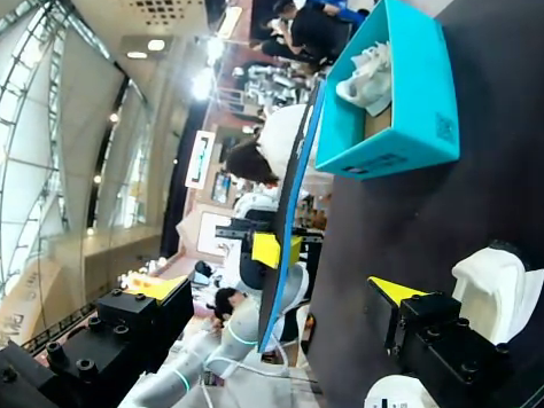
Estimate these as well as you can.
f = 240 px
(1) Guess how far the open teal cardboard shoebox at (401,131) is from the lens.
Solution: ~27.3 cm
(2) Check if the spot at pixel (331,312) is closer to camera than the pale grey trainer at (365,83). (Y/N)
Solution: N
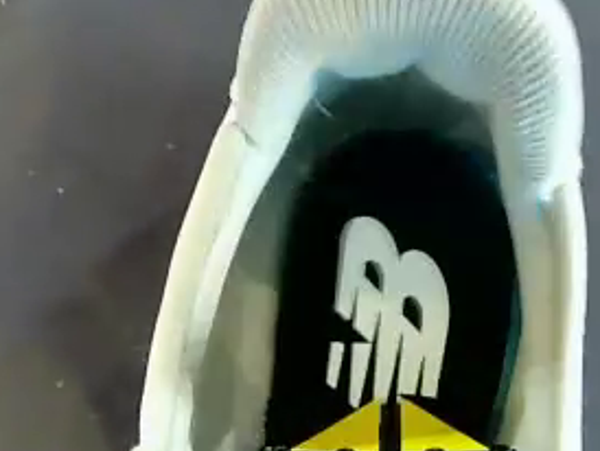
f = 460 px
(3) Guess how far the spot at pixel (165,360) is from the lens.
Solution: ~7.9 cm
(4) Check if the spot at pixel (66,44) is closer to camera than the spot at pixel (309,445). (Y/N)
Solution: N
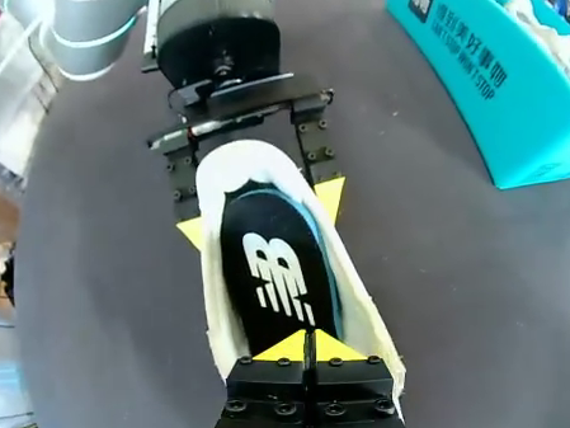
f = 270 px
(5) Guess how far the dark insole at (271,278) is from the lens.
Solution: ~12.1 cm
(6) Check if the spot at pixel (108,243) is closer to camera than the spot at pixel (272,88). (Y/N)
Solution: N
